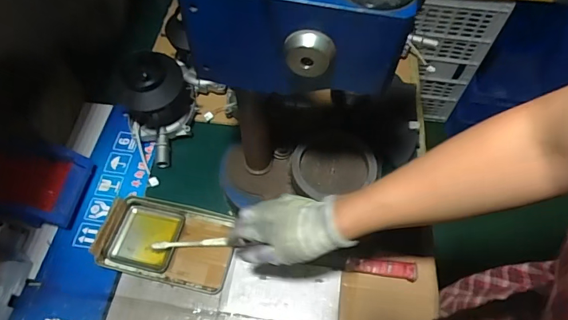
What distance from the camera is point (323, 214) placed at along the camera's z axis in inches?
17.73

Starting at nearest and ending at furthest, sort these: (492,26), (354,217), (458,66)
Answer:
(354,217), (492,26), (458,66)

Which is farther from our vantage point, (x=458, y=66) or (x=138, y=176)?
(x=458, y=66)

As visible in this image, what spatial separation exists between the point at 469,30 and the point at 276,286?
3.427 feet

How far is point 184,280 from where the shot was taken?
579mm

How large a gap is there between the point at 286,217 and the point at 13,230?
0.427 meters

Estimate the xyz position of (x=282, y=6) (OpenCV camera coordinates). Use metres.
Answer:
(-0.001, -0.128, 0.332)

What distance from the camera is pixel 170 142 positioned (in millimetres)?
702

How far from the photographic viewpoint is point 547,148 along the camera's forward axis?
0.327m

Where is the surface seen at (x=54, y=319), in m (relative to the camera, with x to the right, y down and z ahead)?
(-0.316, 0.220, 0.551)

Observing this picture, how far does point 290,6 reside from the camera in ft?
1.086

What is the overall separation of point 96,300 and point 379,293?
1.329ft

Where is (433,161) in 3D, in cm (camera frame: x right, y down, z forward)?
(14.5, 0.1, 38.8)

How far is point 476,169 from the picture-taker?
0.363 meters

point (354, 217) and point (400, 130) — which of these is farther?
point (400, 130)

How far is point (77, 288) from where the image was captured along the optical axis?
57.6 cm

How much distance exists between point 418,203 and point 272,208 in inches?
6.70

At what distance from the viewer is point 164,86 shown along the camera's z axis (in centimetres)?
61.4

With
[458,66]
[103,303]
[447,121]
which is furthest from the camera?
[447,121]

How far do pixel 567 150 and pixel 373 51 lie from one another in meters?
0.173

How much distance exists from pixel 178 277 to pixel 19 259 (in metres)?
0.231

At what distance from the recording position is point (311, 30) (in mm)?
342
